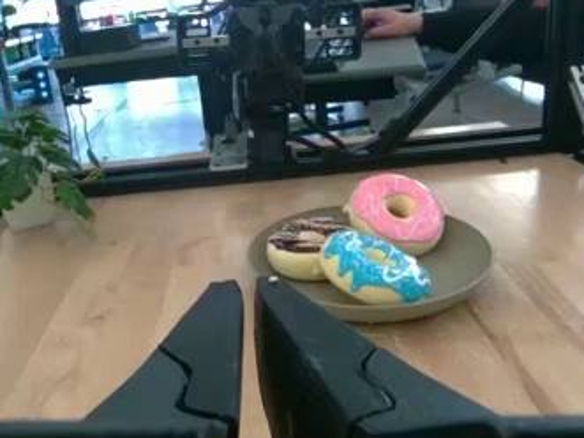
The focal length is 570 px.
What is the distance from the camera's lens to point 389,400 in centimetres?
6.5

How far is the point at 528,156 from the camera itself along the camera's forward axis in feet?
2.411

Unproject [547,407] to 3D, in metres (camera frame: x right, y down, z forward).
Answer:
(0.136, 0.102, 0.344)

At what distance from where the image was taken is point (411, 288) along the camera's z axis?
41.4cm

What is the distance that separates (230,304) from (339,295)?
35.7 centimetres

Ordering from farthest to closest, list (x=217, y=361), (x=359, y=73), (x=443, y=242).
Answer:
(x=359, y=73) > (x=443, y=242) > (x=217, y=361)

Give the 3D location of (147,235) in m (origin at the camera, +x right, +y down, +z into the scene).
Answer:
(-0.151, 0.018, 0.581)

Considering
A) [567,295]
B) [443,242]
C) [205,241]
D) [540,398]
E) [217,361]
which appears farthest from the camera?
[205,241]

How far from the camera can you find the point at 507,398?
350mm

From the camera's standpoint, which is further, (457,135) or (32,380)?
(457,135)

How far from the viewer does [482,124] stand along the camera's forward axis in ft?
2.717

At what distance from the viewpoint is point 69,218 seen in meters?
0.627

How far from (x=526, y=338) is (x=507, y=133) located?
43.7cm

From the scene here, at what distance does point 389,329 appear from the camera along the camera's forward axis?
41.6 centimetres

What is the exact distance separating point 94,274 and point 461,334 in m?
0.310

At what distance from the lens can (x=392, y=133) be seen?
758 millimetres

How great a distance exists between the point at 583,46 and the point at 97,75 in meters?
0.826

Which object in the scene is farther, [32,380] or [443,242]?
[443,242]

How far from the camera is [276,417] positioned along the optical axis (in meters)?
0.092

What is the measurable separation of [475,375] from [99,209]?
0.459 m

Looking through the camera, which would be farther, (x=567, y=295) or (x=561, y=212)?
(x=561, y=212)

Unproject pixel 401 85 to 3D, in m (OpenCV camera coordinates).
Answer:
(0.194, -0.245, 1.088)

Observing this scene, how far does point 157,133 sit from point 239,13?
272.1 cm
